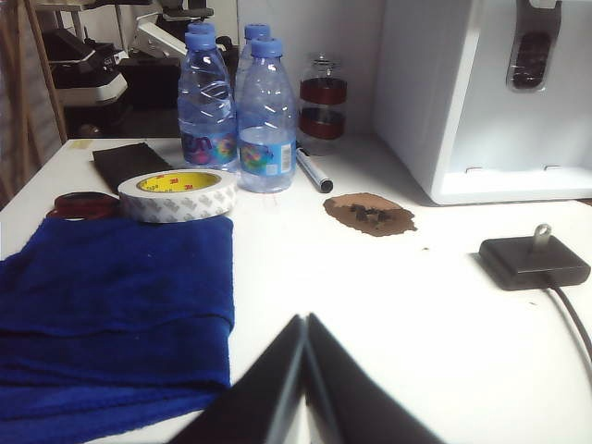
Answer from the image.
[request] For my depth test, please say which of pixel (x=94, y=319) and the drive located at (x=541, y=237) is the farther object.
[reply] The drive located at (x=541, y=237).
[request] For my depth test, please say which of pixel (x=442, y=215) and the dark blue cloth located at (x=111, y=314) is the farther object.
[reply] Pixel (x=442, y=215).
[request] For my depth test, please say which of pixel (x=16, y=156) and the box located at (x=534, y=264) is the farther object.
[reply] Pixel (x=16, y=156).
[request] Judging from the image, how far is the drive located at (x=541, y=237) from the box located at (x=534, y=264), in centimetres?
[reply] 3.0 cm.
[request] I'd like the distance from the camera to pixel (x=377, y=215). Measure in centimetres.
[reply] 45.2 cm.
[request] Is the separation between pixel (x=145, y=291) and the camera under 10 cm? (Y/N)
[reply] N.
